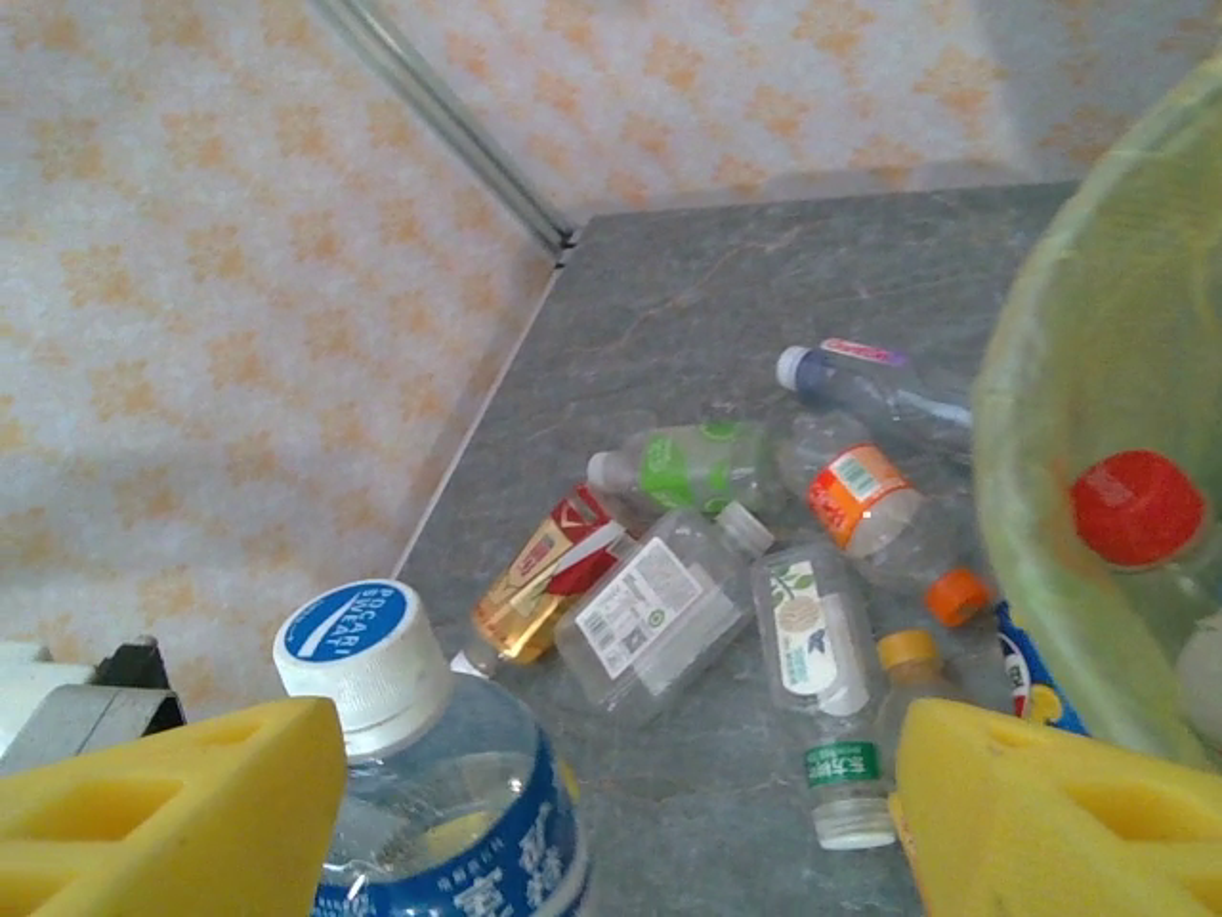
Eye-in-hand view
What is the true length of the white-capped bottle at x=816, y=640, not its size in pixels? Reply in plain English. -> Measured end to end, the white-capped bottle at x=816, y=640 is approximately 0.162 metres.
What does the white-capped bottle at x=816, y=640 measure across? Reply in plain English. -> For the white-capped bottle at x=816, y=640, the width is 0.055 metres.
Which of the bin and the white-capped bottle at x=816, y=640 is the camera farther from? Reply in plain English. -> Of the bin and the white-capped bottle at x=816, y=640, the one with the larger depth is the white-capped bottle.
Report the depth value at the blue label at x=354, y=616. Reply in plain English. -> The distance from the camera to the blue label at x=354, y=616 is 0.156 metres.
